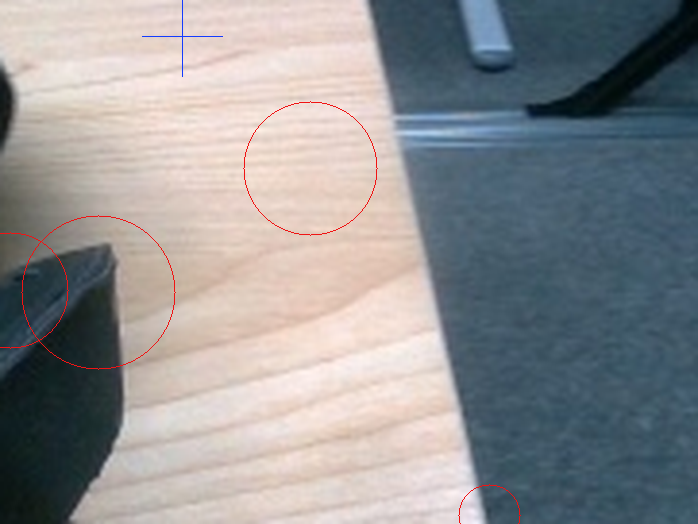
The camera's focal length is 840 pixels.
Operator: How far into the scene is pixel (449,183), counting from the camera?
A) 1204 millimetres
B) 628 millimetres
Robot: A
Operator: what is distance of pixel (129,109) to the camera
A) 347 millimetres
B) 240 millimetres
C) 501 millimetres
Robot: B
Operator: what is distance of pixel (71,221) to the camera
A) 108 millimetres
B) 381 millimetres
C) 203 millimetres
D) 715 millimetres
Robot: C
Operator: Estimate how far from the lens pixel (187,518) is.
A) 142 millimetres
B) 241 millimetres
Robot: A
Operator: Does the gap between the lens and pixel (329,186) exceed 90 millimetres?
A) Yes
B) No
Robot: A
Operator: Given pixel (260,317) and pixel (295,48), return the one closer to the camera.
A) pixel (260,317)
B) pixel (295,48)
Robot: A
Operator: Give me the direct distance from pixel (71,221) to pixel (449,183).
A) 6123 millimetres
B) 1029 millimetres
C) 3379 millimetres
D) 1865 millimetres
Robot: B
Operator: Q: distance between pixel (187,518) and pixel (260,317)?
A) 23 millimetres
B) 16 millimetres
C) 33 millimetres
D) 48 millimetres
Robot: D
